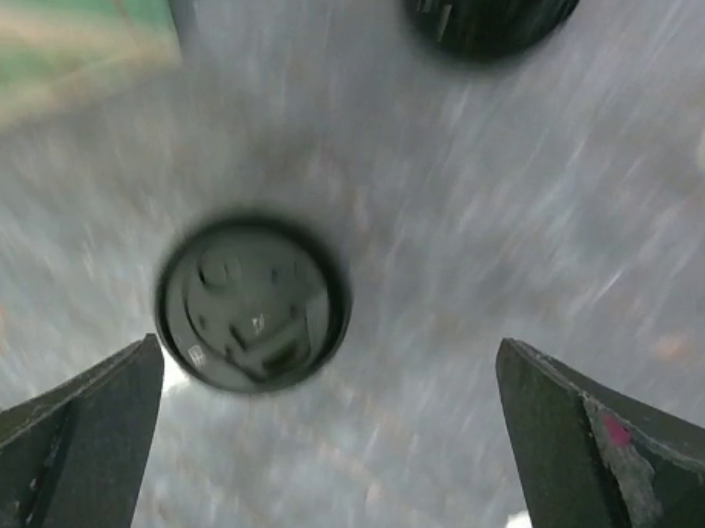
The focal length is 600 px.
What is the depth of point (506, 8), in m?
0.300
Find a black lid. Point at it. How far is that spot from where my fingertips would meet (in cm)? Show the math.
Where the fingertips would meet: pixel (329, 353), depth ~ 14.9 cm
Black lid: pixel (252, 303), depth ~ 26.0 cm
Forward = object depth - fingertip depth = 26.0 - 14.9 = 11.1 cm
Right of the fingertips ~ -3.4 cm
Down from the fingertips ~ -0.6 cm
Distance = sqrt(forward**2 + right**2 + down**2) = sqrt(11.1**2 + (-3.4)**2 + (-0.6)**2) = 11.6 cm
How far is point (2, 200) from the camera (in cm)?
34.4
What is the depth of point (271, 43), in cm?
33.6
